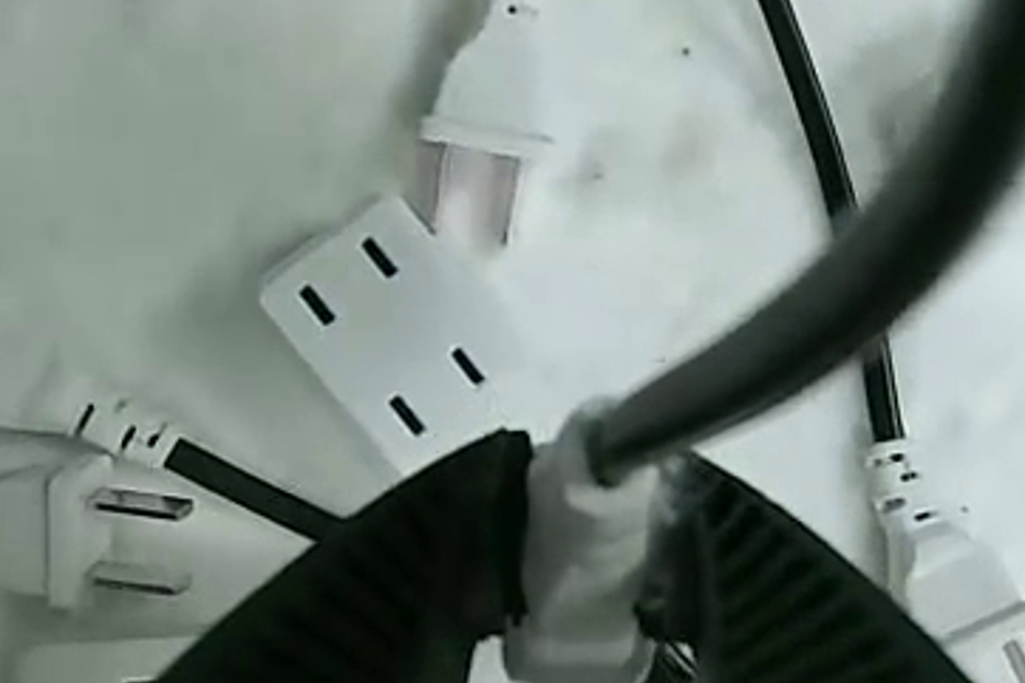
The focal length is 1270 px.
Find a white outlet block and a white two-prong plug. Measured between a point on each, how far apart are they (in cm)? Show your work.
White outlet block: pixel (400, 332), depth ~ 19.6 cm
White two-prong plug: pixel (579, 605), depth ~ 12.5 cm
Gap in the image plane ~ 4.0 cm
Depth gap = 19.6 - 12.5 = 7.1 cm
Distance = sqrt(gap in the image plane**2 + depth gap**2) = sqrt(4.0**2 + 7.1**2) = 8.1 cm
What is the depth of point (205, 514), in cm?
20.5
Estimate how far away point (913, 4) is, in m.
0.235
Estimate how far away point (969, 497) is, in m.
0.222
